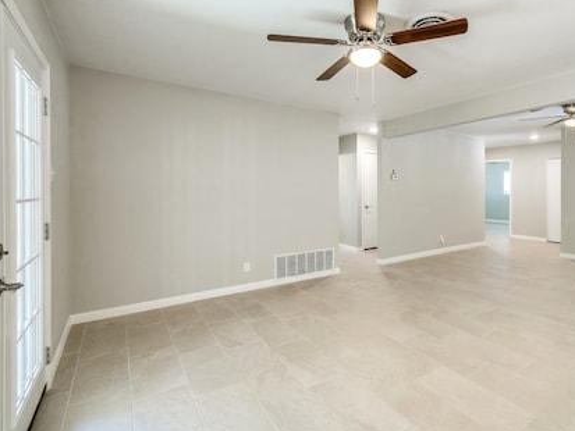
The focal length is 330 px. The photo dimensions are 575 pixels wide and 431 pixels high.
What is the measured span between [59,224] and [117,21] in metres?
1.70

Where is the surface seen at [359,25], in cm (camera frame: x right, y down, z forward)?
(44, -112, 180)

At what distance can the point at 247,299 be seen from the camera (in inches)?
166

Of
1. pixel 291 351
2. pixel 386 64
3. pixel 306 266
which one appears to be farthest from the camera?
pixel 306 266

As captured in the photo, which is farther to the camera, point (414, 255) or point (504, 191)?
point (504, 191)

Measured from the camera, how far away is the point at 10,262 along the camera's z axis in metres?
1.81

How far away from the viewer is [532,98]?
3106 millimetres

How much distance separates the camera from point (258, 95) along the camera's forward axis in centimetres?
423

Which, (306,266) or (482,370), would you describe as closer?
(482,370)

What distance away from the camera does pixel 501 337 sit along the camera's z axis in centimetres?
272

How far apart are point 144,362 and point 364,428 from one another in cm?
183

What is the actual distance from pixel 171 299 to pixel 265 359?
180 cm

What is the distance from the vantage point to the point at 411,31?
180cm

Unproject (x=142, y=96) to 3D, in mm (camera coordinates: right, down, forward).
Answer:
(-1507, -1325, 3888)

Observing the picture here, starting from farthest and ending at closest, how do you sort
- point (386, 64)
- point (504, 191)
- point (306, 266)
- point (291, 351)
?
point (504, 191), point (306, 266), point (291, 351), point (386, 64)

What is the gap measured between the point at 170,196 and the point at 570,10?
409cm

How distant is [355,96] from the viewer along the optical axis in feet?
13.4

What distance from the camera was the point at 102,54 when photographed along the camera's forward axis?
328cm

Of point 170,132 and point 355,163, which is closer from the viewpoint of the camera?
point 170,132

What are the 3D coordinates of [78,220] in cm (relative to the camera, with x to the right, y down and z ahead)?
(-199, 3, 374)

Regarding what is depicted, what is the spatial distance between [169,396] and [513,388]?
2.30 metres

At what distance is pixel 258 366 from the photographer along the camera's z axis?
2.66 metres

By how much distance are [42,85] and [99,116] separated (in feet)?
4.20
